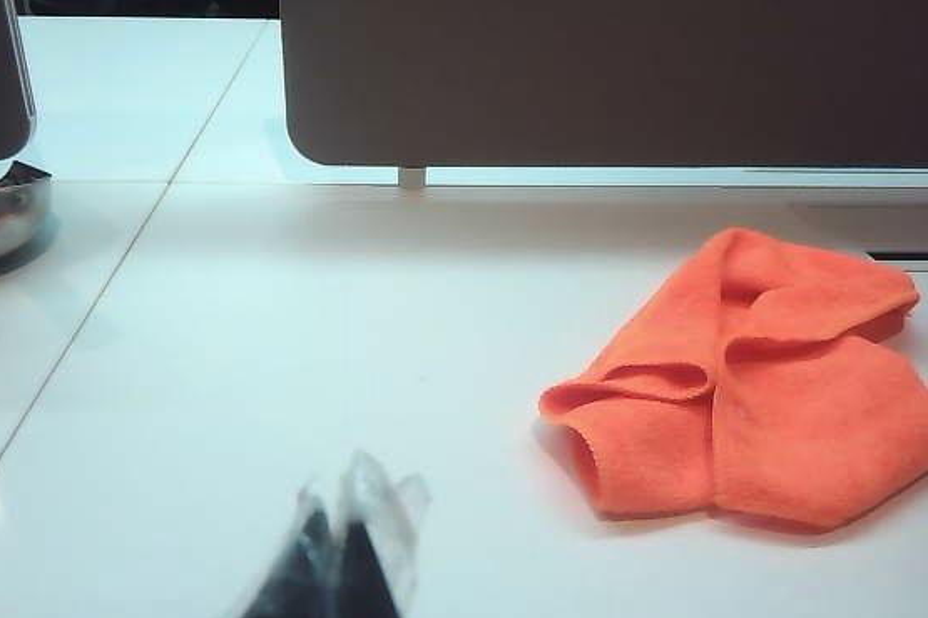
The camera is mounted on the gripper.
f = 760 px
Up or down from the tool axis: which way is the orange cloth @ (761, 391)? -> down
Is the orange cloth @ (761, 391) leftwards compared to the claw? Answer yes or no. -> no
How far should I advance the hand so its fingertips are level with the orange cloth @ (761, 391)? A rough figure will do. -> around 23cm
